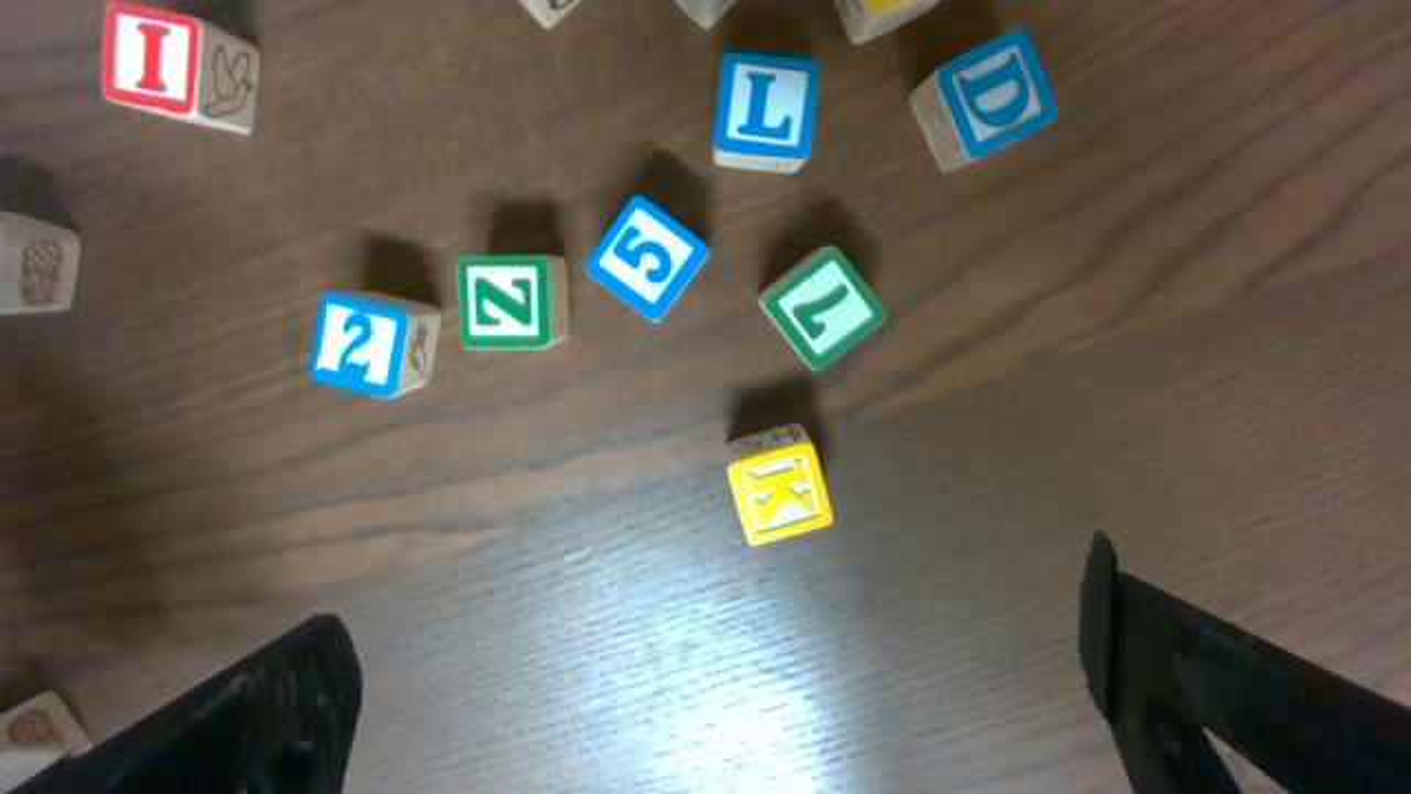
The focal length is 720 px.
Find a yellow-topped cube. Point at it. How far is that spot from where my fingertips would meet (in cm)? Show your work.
Where the fingertips would meet: pixel (696, 656), depth ≈ 9.5 cm
Yellow-topped cube: pixel (777, 473), depth ≈ 24.1 cm
Forward = object depth − fingertip depth = 24.1 − 9.5 = 14.6 cm
Right of the fingertips ≈ 2.7 cm
Down from the fingertips ≈ -0.8 cm
Total distance = √(forward² + right² + down²) = √(14.6² + 2.7² + (-0.8)²) = 14.9 cm
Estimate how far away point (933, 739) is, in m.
0.29
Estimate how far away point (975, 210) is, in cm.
25.8
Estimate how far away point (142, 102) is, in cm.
22.4
